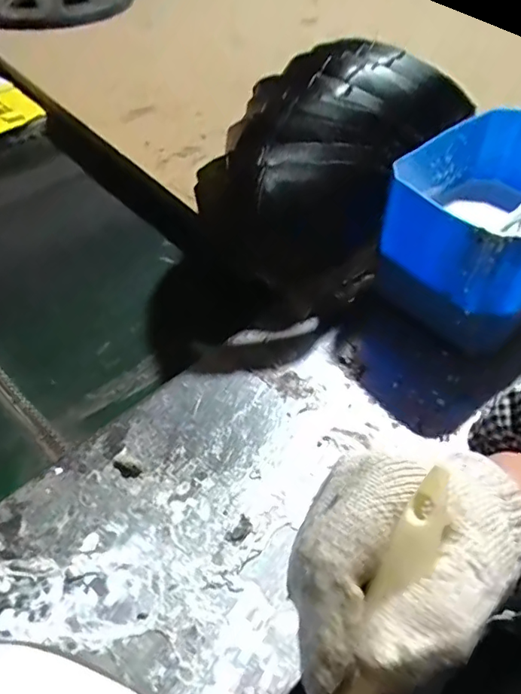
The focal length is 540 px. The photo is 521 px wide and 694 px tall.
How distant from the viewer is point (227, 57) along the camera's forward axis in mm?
789

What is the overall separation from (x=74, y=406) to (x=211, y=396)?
0.386 feet

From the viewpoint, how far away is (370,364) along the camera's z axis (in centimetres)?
46.3

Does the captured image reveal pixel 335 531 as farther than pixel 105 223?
No

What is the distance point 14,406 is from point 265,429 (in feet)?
0.70

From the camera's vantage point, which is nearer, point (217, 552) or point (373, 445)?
point (217, 552)

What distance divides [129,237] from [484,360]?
0.39m

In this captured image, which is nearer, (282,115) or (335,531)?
(335,531)

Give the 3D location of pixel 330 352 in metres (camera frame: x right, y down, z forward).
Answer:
(0.060, 0.005, 0.464)

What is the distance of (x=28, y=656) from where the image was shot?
249mm

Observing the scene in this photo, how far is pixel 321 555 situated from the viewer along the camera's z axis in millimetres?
189

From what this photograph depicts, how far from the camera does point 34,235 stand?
0.63 meters

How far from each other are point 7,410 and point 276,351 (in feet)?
0.75

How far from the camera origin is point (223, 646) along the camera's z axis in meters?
0.31

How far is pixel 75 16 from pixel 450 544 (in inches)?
38.50

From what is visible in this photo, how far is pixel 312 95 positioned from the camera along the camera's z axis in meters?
0.46

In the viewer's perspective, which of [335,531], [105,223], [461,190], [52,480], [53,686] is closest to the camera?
[335,531]

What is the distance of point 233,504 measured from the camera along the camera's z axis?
37.0cm

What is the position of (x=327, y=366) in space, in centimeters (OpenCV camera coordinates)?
(5.6, 1.6, 45.5)

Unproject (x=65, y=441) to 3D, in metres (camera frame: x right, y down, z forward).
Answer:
(-0.155, 0.075, 0.430)

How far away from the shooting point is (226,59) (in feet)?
2.59

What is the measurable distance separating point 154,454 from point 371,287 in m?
0.26

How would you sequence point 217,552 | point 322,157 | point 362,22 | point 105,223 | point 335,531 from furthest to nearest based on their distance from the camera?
point 362,22
point 105,223
point 322,157
point 217,552
point 335,531
